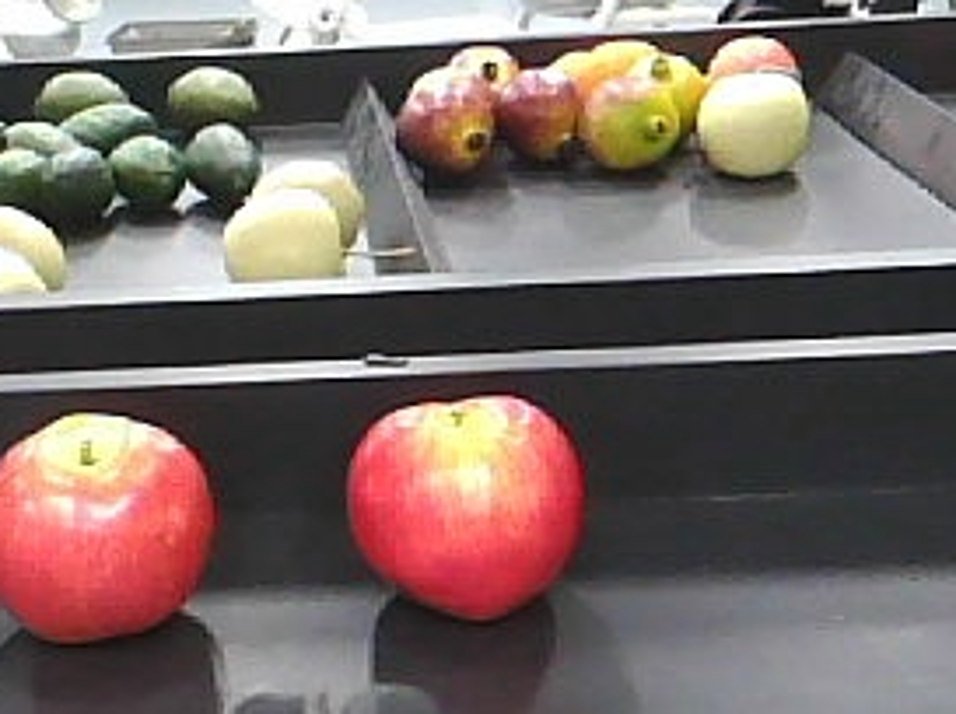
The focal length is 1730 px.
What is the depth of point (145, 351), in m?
0.920
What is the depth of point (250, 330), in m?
0.914
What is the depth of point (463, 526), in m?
0.690
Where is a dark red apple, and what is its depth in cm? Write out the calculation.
Position in the image: (467, 502)
Endpoints: (348, 507), (583, 507)
Apparent size = 583 - 348 = 235 px
True size ≈ 9.7 cm
Depth = focal length · true size / apparent size = 1730 · 9.7 / 235 = 71.4 cm
